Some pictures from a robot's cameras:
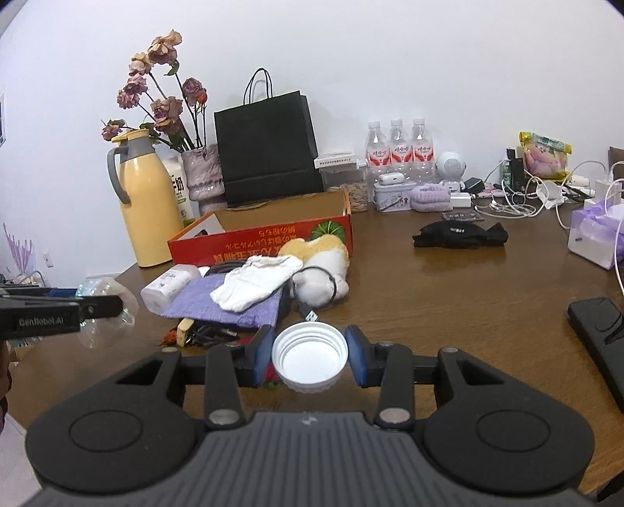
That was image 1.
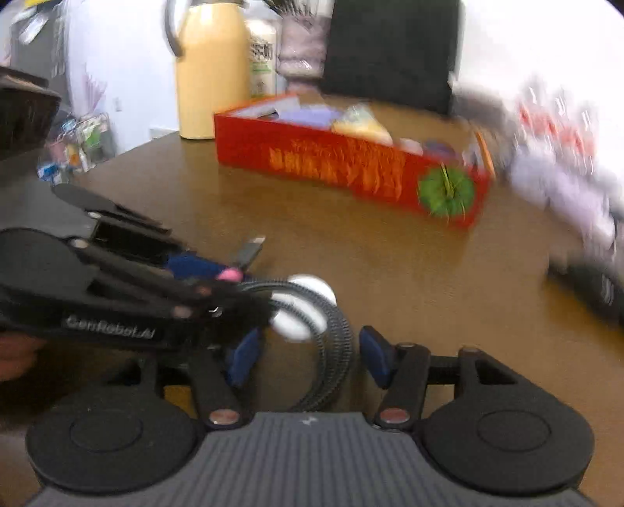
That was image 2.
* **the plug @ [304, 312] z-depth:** 17.7 centimetres
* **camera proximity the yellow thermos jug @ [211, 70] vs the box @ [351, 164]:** The box
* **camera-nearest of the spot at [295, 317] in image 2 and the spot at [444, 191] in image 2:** The spot at [295, 317] in image 2
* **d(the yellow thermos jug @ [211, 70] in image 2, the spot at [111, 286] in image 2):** 44.1 centimetres
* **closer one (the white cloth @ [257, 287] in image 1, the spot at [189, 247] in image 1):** The white cloth @ [257, 287] in image 1
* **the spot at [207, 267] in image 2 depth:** 16.1 centimetres
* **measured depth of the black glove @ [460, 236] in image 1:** 41.3 centimetres
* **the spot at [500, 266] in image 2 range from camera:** 23.5 centimetres
